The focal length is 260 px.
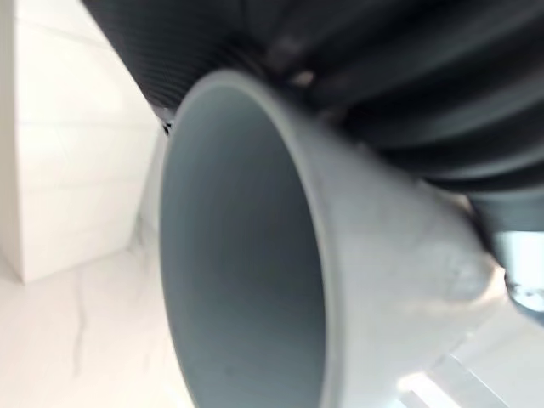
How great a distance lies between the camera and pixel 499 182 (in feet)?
0.199

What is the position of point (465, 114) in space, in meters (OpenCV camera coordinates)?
(0.037, -0.019, 0.051)

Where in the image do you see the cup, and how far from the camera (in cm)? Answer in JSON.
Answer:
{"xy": [374, 256], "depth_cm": 5.3}

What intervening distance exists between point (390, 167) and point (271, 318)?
77 millimetres

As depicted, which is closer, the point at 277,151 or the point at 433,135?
the point at 433,135

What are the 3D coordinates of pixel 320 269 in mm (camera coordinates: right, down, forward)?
(19, 28, 117)

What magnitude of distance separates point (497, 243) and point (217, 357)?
101 millimetres

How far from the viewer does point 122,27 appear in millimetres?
69

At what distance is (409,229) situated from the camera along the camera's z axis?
60 millimetres

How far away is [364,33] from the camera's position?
0.165 ft

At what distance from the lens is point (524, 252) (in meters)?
0.073

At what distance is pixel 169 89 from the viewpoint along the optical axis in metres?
0.080

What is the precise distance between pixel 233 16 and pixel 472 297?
97mm

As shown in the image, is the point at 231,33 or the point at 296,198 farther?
the point at 296,198

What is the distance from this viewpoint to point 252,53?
0.061 m

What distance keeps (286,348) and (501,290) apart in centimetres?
7.8

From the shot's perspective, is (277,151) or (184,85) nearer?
(184,85)

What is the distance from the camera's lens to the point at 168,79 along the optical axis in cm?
7.7
